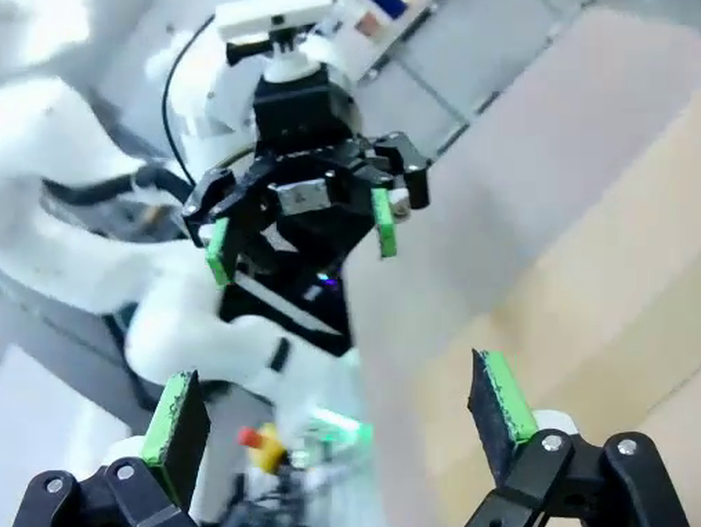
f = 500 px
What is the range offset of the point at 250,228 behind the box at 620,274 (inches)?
1.6

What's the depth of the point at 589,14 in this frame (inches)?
25.2

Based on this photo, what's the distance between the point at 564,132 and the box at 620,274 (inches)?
13.5

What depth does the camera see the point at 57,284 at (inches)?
24.6

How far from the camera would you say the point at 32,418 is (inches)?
35.2

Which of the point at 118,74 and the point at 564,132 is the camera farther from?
point at 118,74

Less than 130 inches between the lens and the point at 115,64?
no

